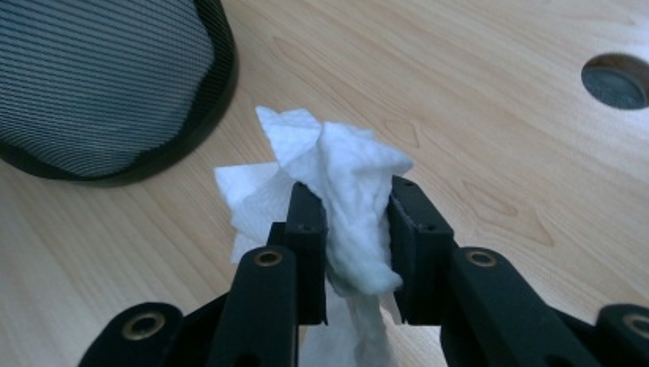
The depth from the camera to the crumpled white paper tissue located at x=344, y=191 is 92mm.
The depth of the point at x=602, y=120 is 231mm.
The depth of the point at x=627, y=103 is 237mm.
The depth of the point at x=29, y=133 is 196mm.
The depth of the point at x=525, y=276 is 197mm.
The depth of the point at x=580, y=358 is 47mm.
